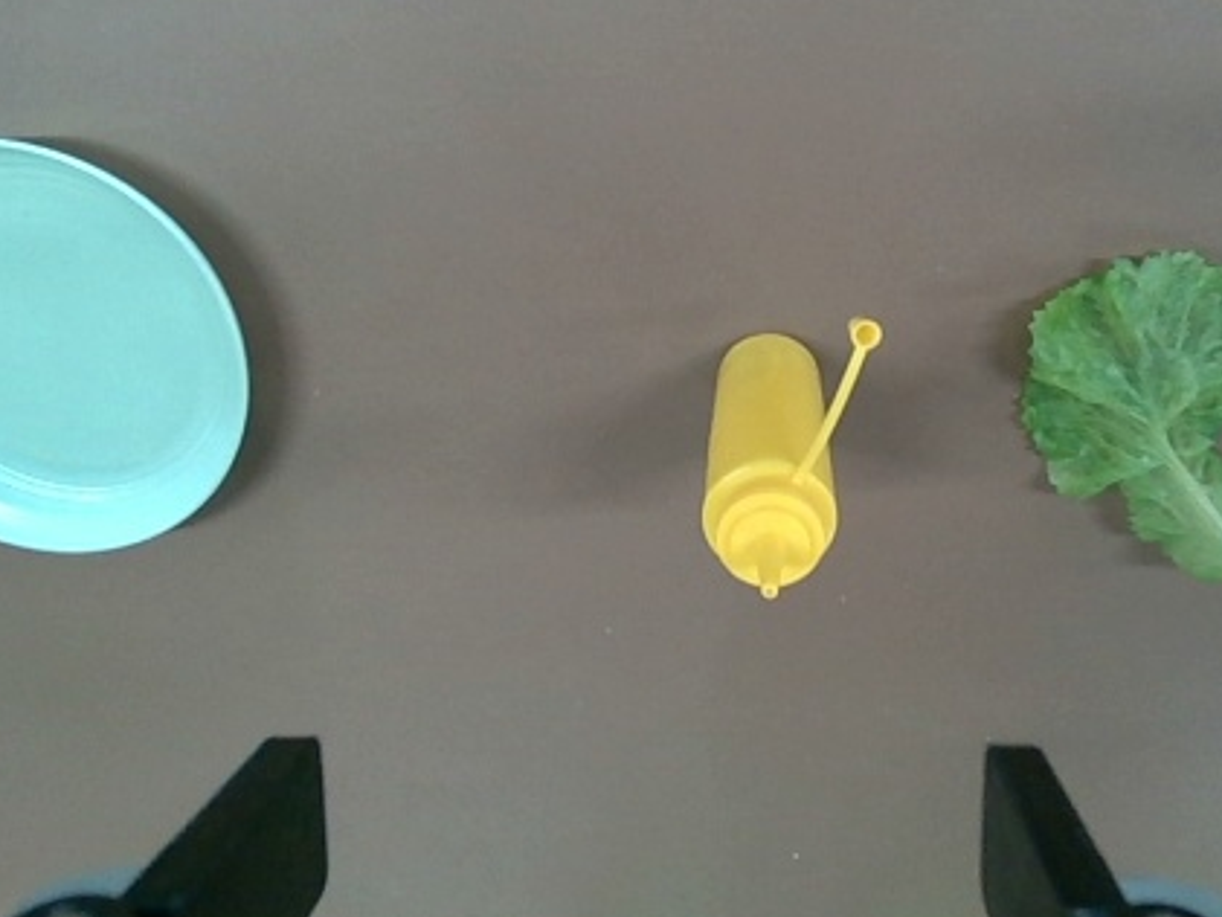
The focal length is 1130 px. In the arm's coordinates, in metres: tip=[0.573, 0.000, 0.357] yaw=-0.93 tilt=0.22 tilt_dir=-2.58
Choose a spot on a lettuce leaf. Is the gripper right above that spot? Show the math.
Lettuce leaf: at (1145, 401)
Where the gripper would land: (719, 234)
Error right in the picture ≈ 0.190 m
Error up in the picture ≈ -0.072 m
Picture right, in the arm's axes = (cos(yaw), sin(yaw)) = (cos(-0.93), sin(-0.93)) = (0.598, -0.802)
Picture up, in the arm's axes = (-sin(yaw), cos(yaw)) = (0.802, 0.598)
Move = error right × picture right + error up × picture up = 0.190 × (0.598, -0.802) + (-0.072) × (0.802, 0.598) = (0.056, -0.195) m
New position = tip + move = (0.573, 0.000) + (0.056, -0.195) = (0.629, -0.195) m
Length of the move = √(0.056² + (-0.195)²) = 0.203 m
Lined up (within 0.02 m)? 0.203 ≥ 0.02, so no
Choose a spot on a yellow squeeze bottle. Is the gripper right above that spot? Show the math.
Yellow squeeze bottle: at (776, 459)
Where the gripper would land: (719, 234)
Error right in the picture ≈ 0.022 m
Error up in the picture ≈ -0.050 m
Picture right, in the arm's axes = (cos(yaw), sin(yaw)) = (cos(-0.93), sin(-0.93)) = (0.598, -0.802)
Picture up, in the arm's axes = (-sin(yaw), cos(yaw)) = (0.802, 0.598)
Move = error right × picture right + error up × picture up = 0.022 × (0.598, -0.802) + (-0.050) × (0.802, 0.598) = (-0.027, -0.048) m
New position = tip + move = (0.573, 0.000) + (-0.027, -0.048) = (0.546, -0.048) m
Length of the move = √((-0.027)² + (-0.048)²) = 0.055 m
Lined up (within 0.02 m)? 0.055 ≥ 0.02, so no
